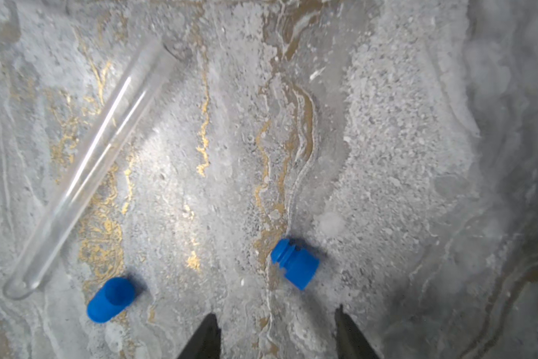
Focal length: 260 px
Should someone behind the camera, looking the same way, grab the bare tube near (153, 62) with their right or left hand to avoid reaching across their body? left
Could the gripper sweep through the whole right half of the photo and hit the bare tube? no
